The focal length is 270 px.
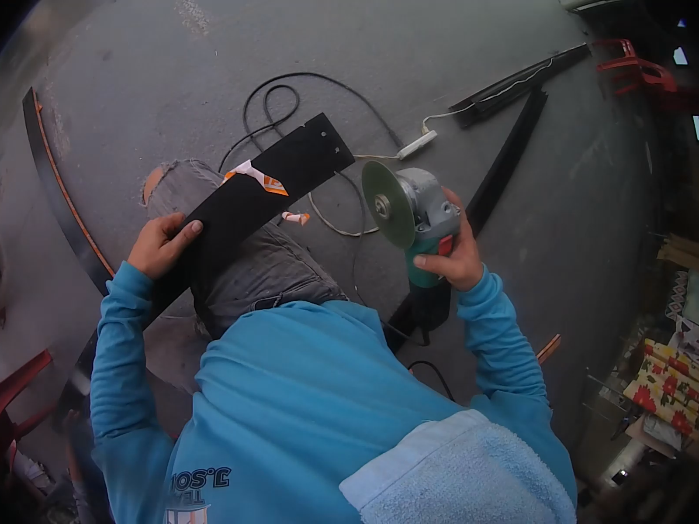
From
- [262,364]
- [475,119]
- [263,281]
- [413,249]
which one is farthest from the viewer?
[475,119]

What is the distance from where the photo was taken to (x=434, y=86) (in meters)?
0.72

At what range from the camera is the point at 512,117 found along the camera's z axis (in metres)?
0.82

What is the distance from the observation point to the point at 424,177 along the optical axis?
25.9cm

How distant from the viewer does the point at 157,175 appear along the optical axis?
0.35m

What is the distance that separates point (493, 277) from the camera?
330mm

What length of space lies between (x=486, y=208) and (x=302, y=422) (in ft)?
3.10

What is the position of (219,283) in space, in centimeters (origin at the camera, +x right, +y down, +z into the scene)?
(-20.0, 3.2, 37.7)

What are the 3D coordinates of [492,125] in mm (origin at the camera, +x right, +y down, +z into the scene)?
(535, -517, 807)

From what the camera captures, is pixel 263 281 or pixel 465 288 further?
pixel 263 281

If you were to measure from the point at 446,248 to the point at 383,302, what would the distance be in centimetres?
54.4

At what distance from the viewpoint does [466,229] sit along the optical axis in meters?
0.32

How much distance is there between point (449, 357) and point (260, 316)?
24.93 inches

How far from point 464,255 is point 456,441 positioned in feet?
0.75

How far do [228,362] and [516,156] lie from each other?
1.14 m

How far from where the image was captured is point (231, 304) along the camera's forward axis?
1.275 ft

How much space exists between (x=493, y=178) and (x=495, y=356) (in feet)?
2.55

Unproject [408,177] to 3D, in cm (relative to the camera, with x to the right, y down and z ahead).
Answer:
(6.1, -8.7, 26.1)

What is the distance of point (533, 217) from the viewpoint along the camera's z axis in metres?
0.93

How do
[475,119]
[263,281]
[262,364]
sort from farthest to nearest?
[475,119]
[263,281]
[262,364]

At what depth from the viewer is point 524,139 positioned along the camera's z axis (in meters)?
0.86

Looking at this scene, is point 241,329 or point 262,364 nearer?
point 262,364
